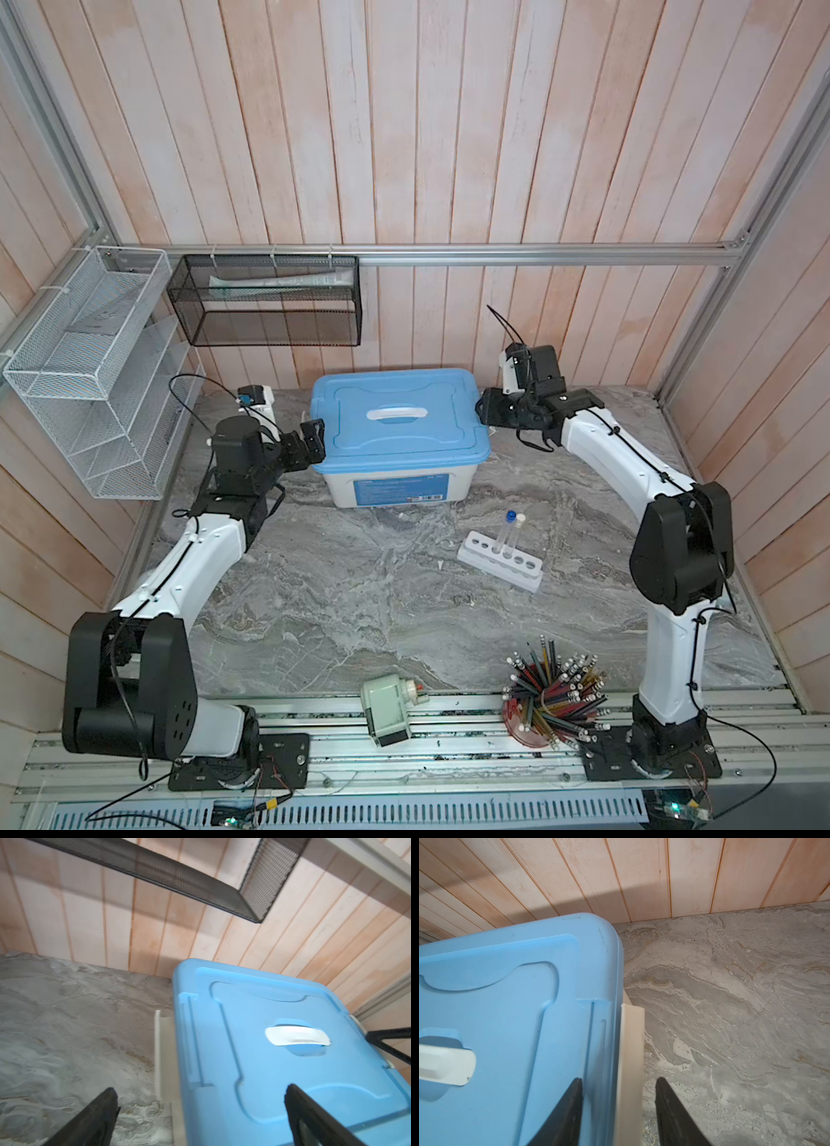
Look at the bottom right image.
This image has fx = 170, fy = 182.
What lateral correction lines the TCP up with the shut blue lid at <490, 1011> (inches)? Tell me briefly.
Just about 4.0 inches left.
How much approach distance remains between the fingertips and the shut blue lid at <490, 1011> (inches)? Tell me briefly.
Approximately 2.2 inches.
